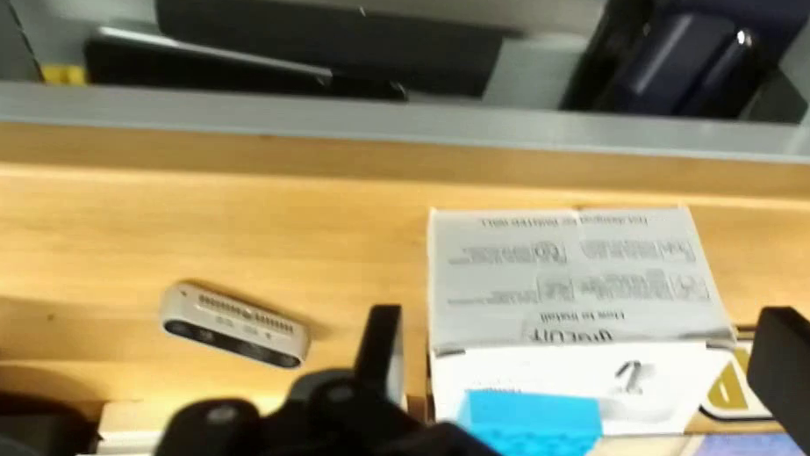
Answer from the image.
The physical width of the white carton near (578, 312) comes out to 13 cm.
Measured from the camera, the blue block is 30 cm away.
